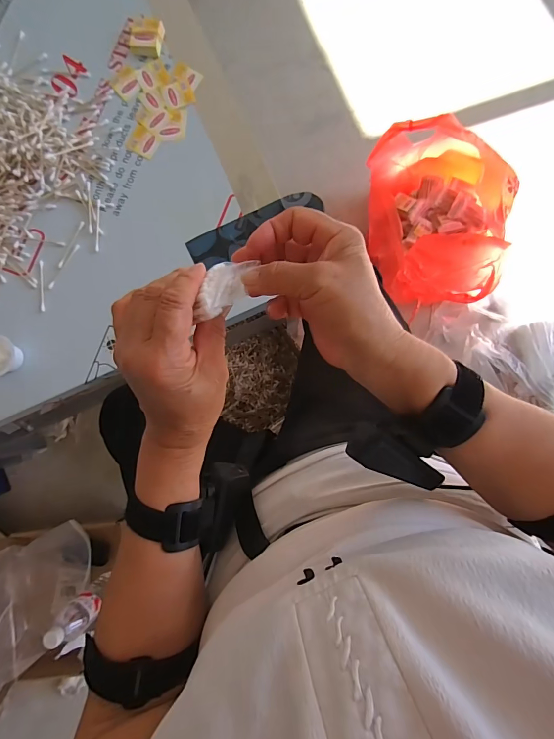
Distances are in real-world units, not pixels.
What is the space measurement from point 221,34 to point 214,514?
4.097 ft

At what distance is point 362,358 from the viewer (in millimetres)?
227

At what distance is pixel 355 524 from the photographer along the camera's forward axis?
249 mm

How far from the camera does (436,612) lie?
6.02 inches

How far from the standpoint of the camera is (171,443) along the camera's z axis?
10.14 inches

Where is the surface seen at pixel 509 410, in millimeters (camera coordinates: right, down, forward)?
(150, 26, 232)

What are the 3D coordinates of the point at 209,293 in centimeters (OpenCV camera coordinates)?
(-4.4, -5.0, 23.5)

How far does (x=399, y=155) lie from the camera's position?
33.61 inches

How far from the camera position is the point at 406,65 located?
1.096 metres

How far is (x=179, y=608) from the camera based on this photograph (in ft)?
0.845

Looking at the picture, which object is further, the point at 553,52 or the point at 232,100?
the point at 553,52

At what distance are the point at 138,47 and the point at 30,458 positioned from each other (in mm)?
933

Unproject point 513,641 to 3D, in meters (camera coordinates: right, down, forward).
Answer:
(0.090, 0.104, 0.137)

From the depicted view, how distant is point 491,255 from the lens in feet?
2.487

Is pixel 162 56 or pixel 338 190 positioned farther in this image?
pixel 338 190

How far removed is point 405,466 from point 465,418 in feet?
0.174

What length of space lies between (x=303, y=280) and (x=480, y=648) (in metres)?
0.190

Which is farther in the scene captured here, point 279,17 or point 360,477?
point 279,17

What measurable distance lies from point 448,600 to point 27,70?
78.1cm

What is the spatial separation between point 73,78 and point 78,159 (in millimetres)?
128

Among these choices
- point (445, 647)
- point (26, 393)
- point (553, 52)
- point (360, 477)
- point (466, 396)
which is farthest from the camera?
point (553, 52)

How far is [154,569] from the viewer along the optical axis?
0.834 ft

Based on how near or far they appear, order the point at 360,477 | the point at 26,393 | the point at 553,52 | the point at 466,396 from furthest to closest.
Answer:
1. the point at 553,52
2. the point at 26,393
3. the point at 360,477
4. the point at 466,396
